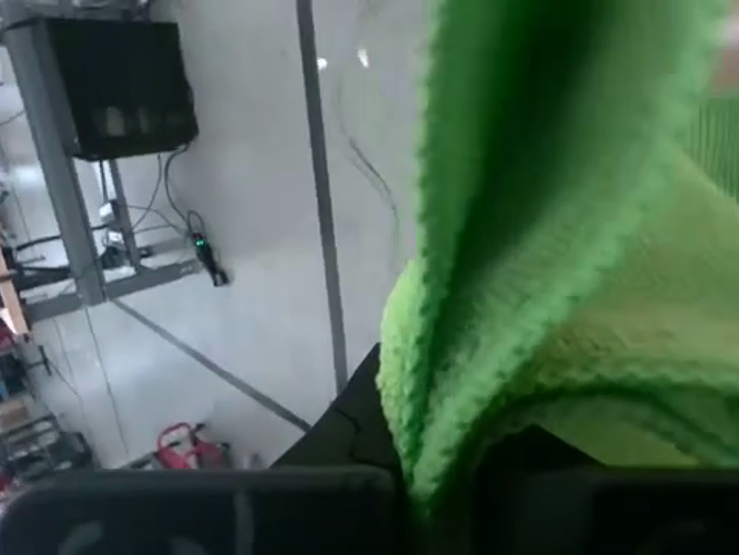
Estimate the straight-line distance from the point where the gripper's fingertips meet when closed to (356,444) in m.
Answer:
0.048

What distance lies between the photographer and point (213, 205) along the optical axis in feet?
7.323

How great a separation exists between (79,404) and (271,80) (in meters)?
4.877

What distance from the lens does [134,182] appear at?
251.7 centimetres

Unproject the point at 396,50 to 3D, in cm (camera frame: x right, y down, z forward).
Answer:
(6.9, -59.3, 130.3)

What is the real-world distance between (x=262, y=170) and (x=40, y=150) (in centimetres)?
85.9

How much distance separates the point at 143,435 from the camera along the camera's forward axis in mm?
3991

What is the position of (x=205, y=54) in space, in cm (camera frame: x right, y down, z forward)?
(-63.8, -86.4, 191.6)

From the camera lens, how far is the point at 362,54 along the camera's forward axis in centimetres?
139.5

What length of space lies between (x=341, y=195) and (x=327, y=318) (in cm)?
49.0

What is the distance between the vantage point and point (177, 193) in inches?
96.21

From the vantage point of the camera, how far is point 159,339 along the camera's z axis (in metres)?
3.172

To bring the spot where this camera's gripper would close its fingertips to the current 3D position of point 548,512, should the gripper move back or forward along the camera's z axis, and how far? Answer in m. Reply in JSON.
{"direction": "back", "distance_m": 0.066}

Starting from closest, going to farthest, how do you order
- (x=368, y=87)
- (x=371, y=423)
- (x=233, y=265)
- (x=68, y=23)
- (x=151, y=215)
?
(x=371, y=423), (x=368, y=87), (x=68, y=23), (x=233, y=265), (x=151, y=215)

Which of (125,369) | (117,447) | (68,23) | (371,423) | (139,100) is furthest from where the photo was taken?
(117,447)

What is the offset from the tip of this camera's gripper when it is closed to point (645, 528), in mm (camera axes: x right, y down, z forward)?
(13, -2, -73)

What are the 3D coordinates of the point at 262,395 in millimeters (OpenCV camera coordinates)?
(-524, 575, 2414)

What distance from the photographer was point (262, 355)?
7.554ft

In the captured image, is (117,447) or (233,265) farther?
(117,447)

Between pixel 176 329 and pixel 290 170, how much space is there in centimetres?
162.1

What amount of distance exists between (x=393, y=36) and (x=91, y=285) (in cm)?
169.0

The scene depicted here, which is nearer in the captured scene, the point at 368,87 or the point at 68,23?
the point at 368,87

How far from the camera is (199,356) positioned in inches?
111.08

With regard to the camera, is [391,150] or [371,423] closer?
[371,423]

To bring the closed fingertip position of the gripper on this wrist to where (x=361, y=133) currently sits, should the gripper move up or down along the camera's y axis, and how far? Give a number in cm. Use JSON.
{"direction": "up", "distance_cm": 44.7}

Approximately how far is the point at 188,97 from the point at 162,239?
85.7 cm

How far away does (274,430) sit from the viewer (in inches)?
95.31
